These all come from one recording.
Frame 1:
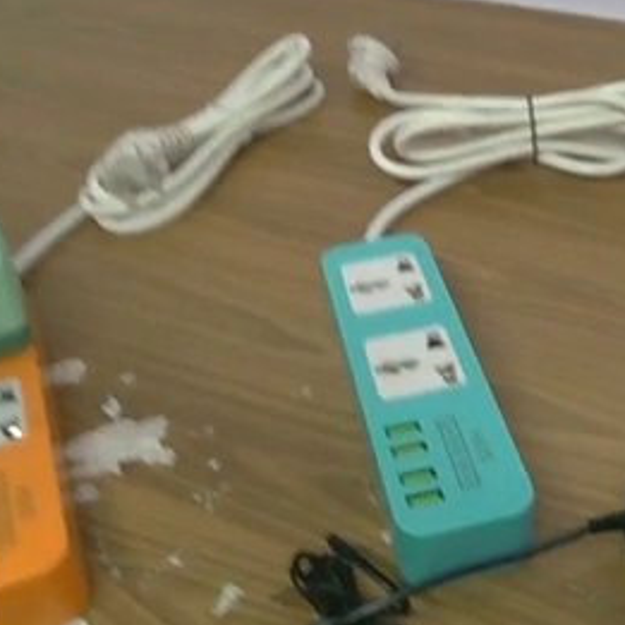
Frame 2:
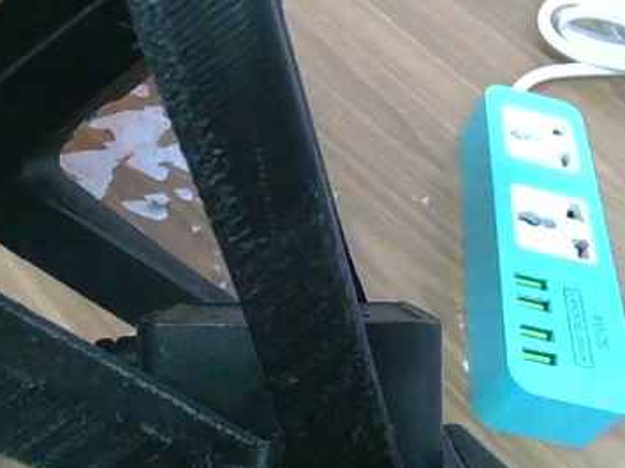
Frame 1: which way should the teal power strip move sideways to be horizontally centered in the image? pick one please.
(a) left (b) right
a

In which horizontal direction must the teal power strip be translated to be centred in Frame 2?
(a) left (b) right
a

